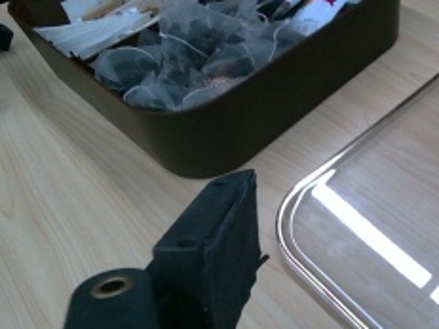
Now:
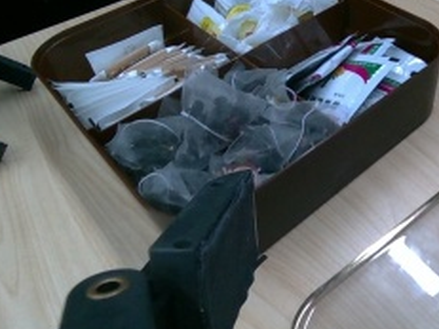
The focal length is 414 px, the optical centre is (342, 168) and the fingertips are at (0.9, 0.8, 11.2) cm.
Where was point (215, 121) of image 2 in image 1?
[193, 39]
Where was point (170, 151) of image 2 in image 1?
[151, 74]
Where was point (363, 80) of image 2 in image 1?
[330, 4]
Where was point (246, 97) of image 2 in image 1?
[220, 17]
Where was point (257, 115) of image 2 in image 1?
[232, 34]
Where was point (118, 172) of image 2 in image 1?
[103, 92]
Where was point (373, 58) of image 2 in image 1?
out of view
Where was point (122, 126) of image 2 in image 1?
[104, 53]
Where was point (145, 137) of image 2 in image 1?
[126, 61]
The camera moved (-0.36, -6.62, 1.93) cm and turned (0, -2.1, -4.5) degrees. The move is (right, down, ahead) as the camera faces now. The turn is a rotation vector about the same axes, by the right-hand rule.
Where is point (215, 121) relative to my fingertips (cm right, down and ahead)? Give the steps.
In image 1: (193, 39)
Lens distortion: small
With the camera's turn undone = (193, 39) rotated by (0, 2.1, 4.5) degrees = (220, 30)
Disparity in y = 30 − 121 = -91 px
Pixels from centre = 30 − 168 = -138 px
Depth = (focal length × move down − pixels from centre × move ahead) ÷ disparity = (414 × (-6.62) − (-138) × 1.93) ÷ (-91) = (-2740.68 − (-266.34)) ÷ (-91) = -2474.34 ÷ (-91) = 27.2 cm
Right of the camera = (x − centre x) × depth ÷ focal length = (215 − 342) × 27.2 ÷ 414 = -8.3 cm
Down from the camera = (y − centre y) × depth ÷ focal length = (121 − 168) × 27.2 ÷ 414 = -3.1 cm
Offset = (right, down, depth) − fingertips = (-8.3, -3.1, 27.2) − (0.9, 0.8, 11.2) = (-9.2, -3.9, 16.0) cm
Would closing now pinch that exact spot? no
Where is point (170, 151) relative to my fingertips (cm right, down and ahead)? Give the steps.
In image 1: (151, 74)
Lens distortion: small
With the camera's turn undone = (151, 74) rotated by (0, 2.1, 4.5) degrees = (177, 62)
Disparity in y = 62 − 151 = -89 px
Pixels from centre = 62 − 168 = -106 px
Depth = (focal length × move down − pixels from centre × move ahead) ÷ disparity = (414 × (-6.62) − (-106) × 1.93) ÷ (-89) = (-2740.68 − (-204.58)) ÷ (-89) = -2536.1 ÷ (-89) = 28.5 cm
Right of the camera = (x − centre x) × depth ÷ focal length = (170 − 342) × 28.5 ÷ 414 = -11.8 cm
Down from the camera = (y − centre y) × depth ÷ focal length = (151 − 168) × 28.5 ÷ 414 = -1.2 cm
Offset = (right, down, depth) − fingertips = (-11.8, -1.2, 28.5) − (0.9, 0.8, 11.2) = (-12.7, -2.0, 17.3) cm
Would closing now pinch that exact spot? no
